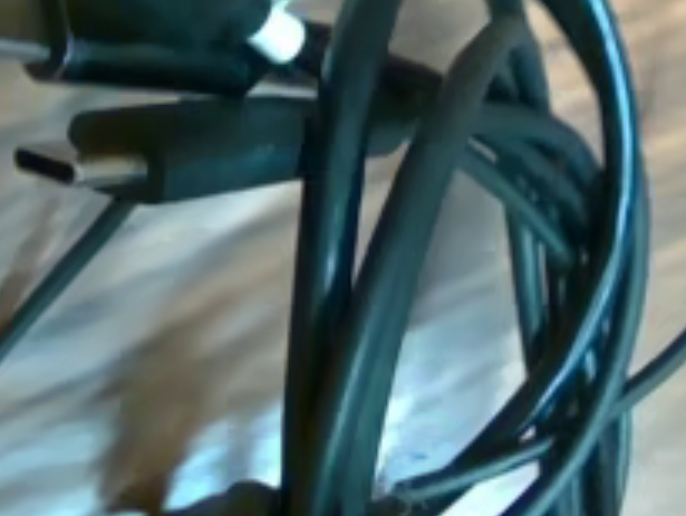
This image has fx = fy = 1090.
point x=102, y=437 z-depth ... 18cm.
point x=235, y=246 depth ... 18cm.
point x=242, y=8 depth ... 12cm.
lens-to-point x=51, y=454 distance ... 18cm.
point x=242, y=8–point x=102, y=437 distance ... 9cm.
